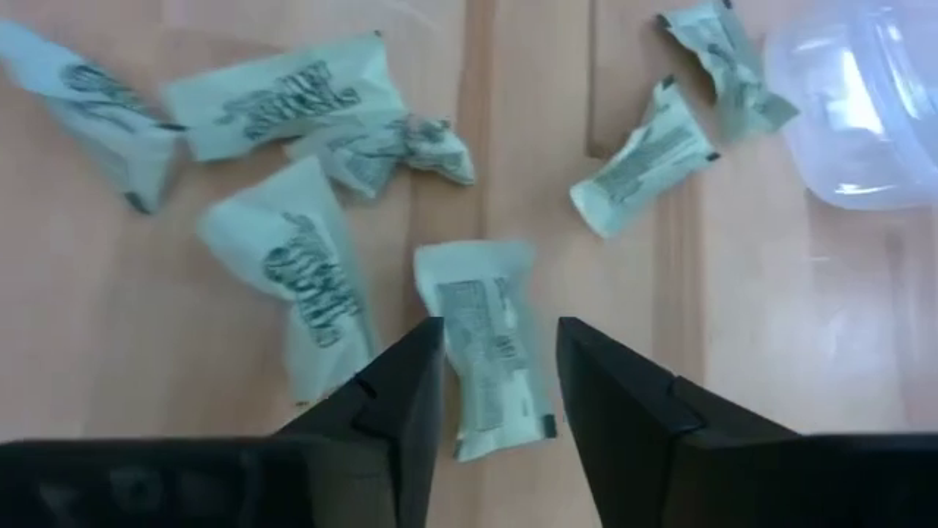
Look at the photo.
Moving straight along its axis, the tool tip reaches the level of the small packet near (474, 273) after 3.6 centimeters.
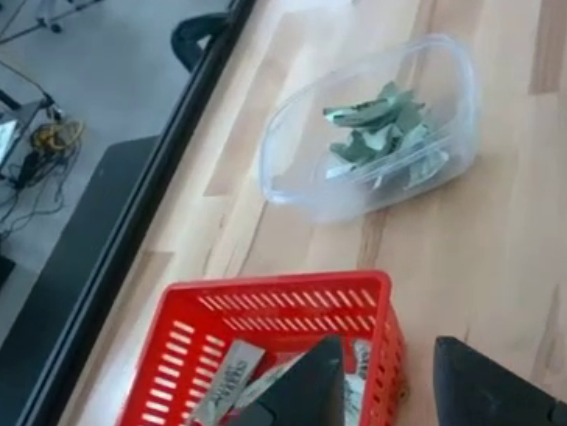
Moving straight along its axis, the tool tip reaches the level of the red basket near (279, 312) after 16.8 centimeters.
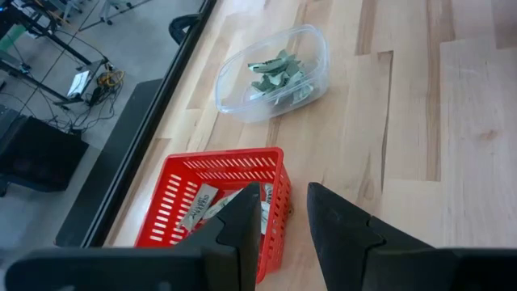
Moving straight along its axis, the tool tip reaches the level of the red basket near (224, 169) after 16.8 centimeters.
